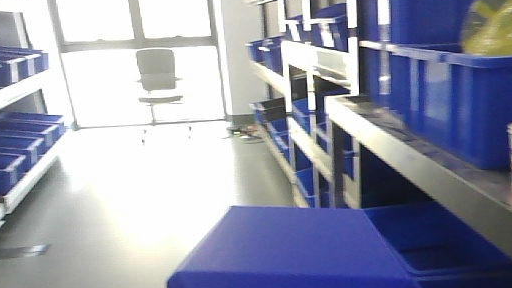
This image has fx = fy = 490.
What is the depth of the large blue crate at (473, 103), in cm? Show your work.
Real size ≈ 17.1 cm
Endpoints: (469, 161), (478, 56)
Size in pixels = √((478 - 469)² + (161 - 56)²) = 105 px
Distance = focal length × real size / size in pixels = 490 × 17.1 / 105 = 79.8 cm
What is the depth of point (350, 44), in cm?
155.3
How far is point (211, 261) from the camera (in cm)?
10.0
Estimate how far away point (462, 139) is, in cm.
85.5
